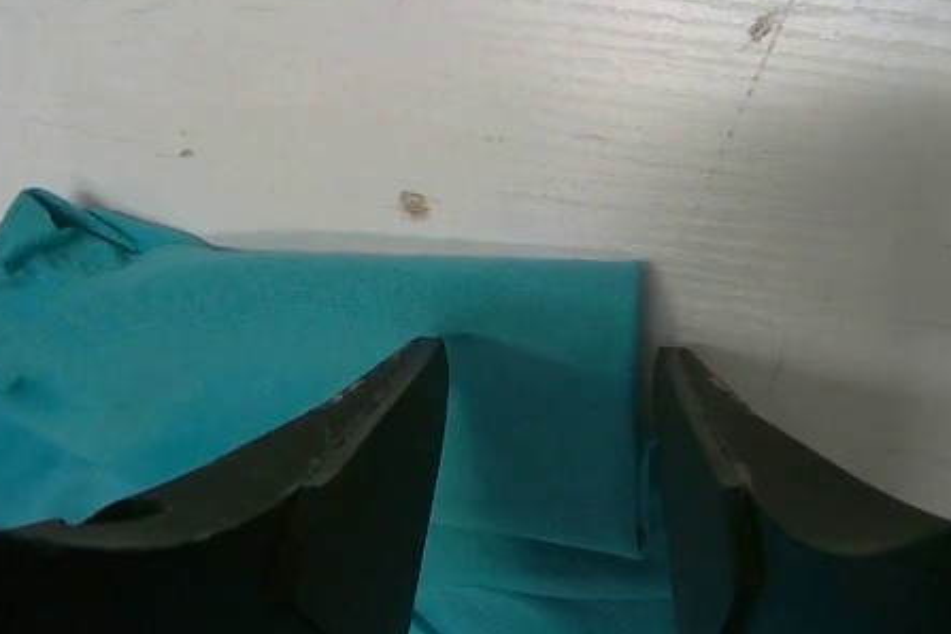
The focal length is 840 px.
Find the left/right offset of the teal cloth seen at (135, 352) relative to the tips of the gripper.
91 millimeters to the left
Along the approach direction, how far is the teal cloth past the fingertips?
around 18 millimeters
